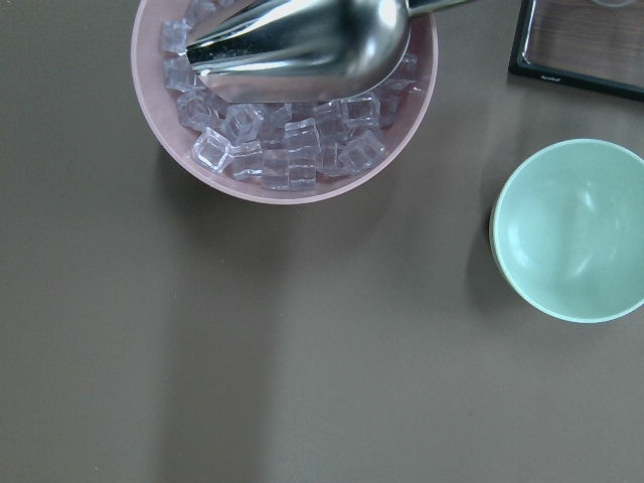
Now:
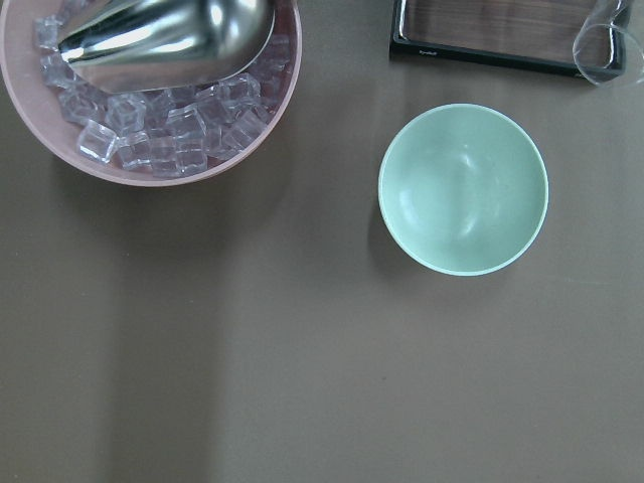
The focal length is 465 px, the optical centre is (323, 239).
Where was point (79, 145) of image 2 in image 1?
[198, 153]
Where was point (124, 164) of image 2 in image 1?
[234, 173]
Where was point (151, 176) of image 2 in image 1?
[259, 187]
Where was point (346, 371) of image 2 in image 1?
[432, 404]
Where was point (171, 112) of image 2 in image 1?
[287, 125]
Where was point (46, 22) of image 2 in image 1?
[175, 25]
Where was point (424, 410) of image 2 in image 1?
[509, 453]
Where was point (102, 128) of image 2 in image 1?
[217, 136]
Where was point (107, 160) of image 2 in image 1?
[220, 169]
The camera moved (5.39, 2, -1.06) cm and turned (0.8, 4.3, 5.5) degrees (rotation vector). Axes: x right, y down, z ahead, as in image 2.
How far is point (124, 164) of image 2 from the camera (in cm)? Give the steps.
In image 1: (234, 173)
Lens distortion: small
Without the rotation = (234, 173) rotated by (-0.8, -4.3, -5.5) degrees = (192, 189)
Shift in x = 192 - 124 = 68 px
Pixels from centre = 192 - 323 = -131 px
Depth = (focal length * move right - pixels from centre * move ahead) / shift = (465 * 5.39 - (-131) * (-1.06)) / 68 = (2506.35 - 138.86) / 68 = 2367.49 / 68 = 34.8 cm
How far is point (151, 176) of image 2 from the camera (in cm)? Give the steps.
In image 1: (259, 187)
Lens distortion: small
Without the rotation = (259, 187) rotated by (-0.8, -4.3, -5.5) degrees = (219, 201)
Shift in x = 219 - 151 = 68 px
Pixels from centre = 219 - 323 = -104 px
Depth = (focal length * move right - pixels from centre * move ahead) / shift = (465 * 5.39 - (-104) * (-1.06)) / 68 = (2506.35 - 110.24) / 68 = 2396.11 / 68 = 35.2 cm
